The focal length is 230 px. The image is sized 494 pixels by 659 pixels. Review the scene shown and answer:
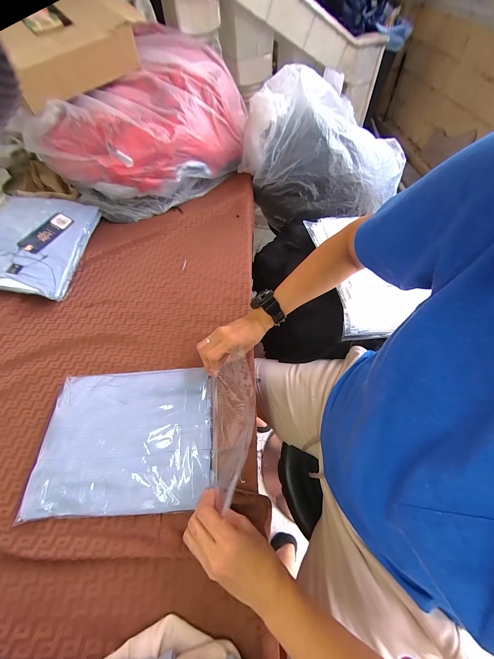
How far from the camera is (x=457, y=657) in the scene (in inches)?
10.76

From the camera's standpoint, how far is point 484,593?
167mm

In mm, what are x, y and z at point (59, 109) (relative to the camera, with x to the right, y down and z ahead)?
(-393, -462, 492)

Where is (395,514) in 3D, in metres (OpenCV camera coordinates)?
(0.150, 0.186, 0.237)

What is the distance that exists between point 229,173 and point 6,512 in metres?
0.886

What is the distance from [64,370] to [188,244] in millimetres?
402

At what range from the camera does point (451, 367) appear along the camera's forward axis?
212 millimetres

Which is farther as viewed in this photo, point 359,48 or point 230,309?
point 359,48

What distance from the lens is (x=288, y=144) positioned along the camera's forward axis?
2.069 ft

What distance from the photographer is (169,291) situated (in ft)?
1.824

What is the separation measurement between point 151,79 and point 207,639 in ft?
3.279

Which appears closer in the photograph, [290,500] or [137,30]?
[290,500]

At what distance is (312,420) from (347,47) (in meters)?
1.171

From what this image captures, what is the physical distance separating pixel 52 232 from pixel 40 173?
259mm

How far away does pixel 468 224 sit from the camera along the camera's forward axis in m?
0.178

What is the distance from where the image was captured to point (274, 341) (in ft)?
1.911

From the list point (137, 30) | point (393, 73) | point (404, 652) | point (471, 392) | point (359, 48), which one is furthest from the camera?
point (393, 73)

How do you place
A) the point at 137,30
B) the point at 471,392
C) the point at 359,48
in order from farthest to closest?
the point at 359,48 → the point at 137,30 → the point at 471,392

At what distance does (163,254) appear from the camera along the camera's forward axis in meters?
0.618

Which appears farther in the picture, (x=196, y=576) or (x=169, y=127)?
(x=169, y=127)

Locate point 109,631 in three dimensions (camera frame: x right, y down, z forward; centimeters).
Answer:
(-16.8, 36.9, 28.6)

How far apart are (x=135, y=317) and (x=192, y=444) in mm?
305

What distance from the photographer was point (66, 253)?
1.761ft
